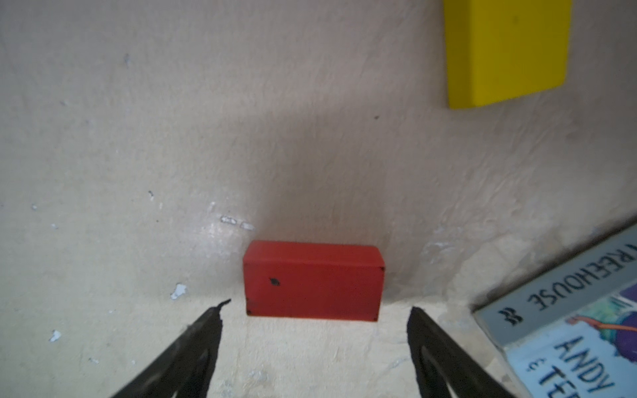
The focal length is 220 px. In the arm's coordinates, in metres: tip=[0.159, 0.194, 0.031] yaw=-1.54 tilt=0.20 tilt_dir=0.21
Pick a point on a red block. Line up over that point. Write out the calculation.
Red block: at (302, 279)
Spot straight below the gripper: (313, 312)
Error right in the image ~ -0.005 m
Error up in the image ~ 0.015 m
Image right, in the arm's axes = (cos(yaw), sin(yaw)) = (cos(-1.54), sin(-1.54)) = (0.031, -1.000)
Image up, in the arm's axes = (-sin(yaw), cos(yaw)) = (1.000, 0.031)
Move = error right * image right + error up * image up = -0.005 * (0.031, -1.000) + 0.015 * (1.000, 0.031) = (0.015, 0.005) m
Target = tip + move = (0.159, 0.194) + (0.015, 0.005) = (0.174, 0.199) m
Distance to move = sqrt(0.015**2 + 0.005**2) = 0.016 m
Lined up already (within 0.02 m)? 0.016 < 0.02, so yes
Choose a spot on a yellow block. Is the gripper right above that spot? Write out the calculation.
Yellow block: at (505, 37)
Spot straight below the gripper: (313, 312)
Error right in the image ~ 0.060 m
Error up in the image ~ 0.099 m
Image right, in the arm's axes = (cos(yaw), sin(yaw)) = (cos(-1.54), sin(-1.54)) = (0.031, -1.000)
Image up, in the arm's axes = (-sin(yaw), cos(yaw)) = (1.000, 0.031)
Move = error right * image right + error up * image up = 0.060 * (0.031, -1.000) + 0.099 * (1.000, 0.031) = (0.101, -0.057) m
Target = tip + move = (0.159, 0.194) + (0.101, -0.057) = (0.260, 0.137) m
Distance to move = sqrt(0.101**2 + (-0.057)**2) = 0.116 m
Lined up (within 0.02 m)? 0.116 >= 0.02, so no
